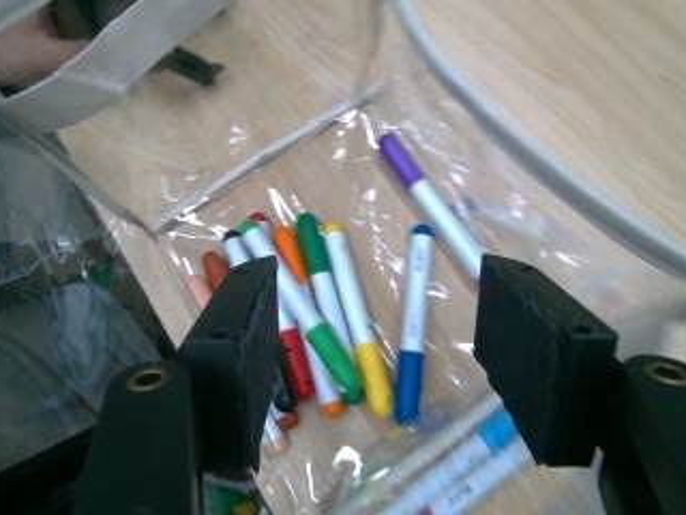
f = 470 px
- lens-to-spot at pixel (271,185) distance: 14.0 inches.
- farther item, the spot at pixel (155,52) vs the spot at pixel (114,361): The spot at pixel (114,361).
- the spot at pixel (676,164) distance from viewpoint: 13.4 inches.
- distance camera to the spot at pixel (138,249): 13.7 inches.
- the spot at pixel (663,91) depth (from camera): 14.1 inches.
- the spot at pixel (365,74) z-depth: 14.9 inches.
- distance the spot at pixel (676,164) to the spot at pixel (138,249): 15.8 inches.
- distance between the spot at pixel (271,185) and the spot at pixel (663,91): 12.2 inches.
